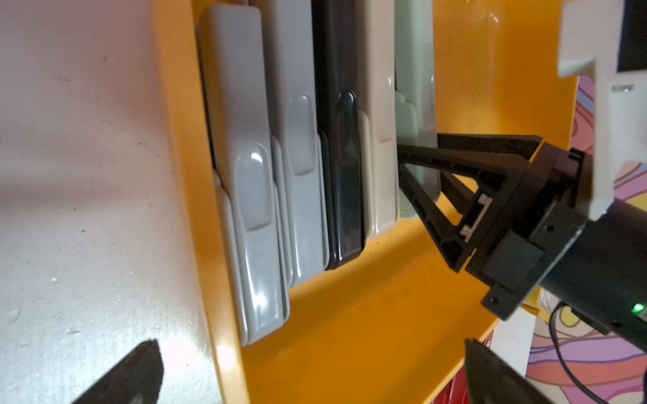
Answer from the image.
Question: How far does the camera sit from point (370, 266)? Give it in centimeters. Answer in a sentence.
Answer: From where the picture was taken, point (370, 266) is about 24.7 cm away.

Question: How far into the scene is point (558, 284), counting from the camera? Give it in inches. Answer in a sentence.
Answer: In this image, the depth of point (558, 284) is roughly 7.0 in.

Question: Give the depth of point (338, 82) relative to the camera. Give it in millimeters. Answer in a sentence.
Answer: Point (338, 82) is at a depth of 147 mm.

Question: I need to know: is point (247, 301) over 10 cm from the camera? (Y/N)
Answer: Y

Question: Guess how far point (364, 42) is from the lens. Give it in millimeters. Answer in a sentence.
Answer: The distance from the camera to point (364, 42) is 156 mm.

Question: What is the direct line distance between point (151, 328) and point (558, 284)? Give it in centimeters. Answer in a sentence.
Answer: A string stretched from point (151, 328) to point (558, 284) would measure 21.1 cm.

